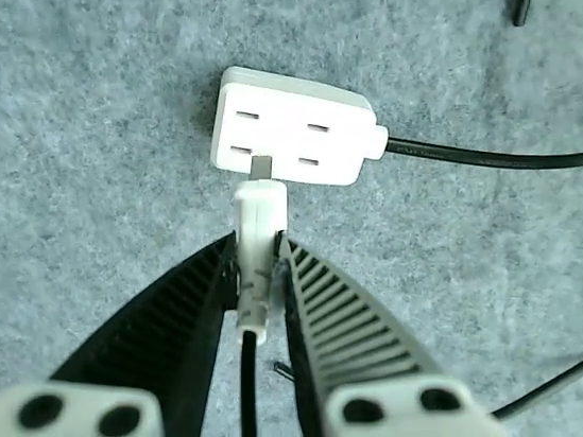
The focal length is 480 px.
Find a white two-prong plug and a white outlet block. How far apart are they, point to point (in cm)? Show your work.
White two-prong plug: pixel (258, 221), depth ≈ 12.9 cm
White outlet block: pixel (289, 139), depth ≈ 14.9 cm
Difference in the image plane ≈ 2.6 cm
Depth difference = 14.9 − 12.9 = 2.0 cm
Distance = √(difference in the image plane² + depth difference²) = √(2.6² + 2.0²) = 3.3 cm
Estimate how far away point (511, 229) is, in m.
0.189
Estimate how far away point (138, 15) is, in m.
0.151
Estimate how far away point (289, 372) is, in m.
0.222
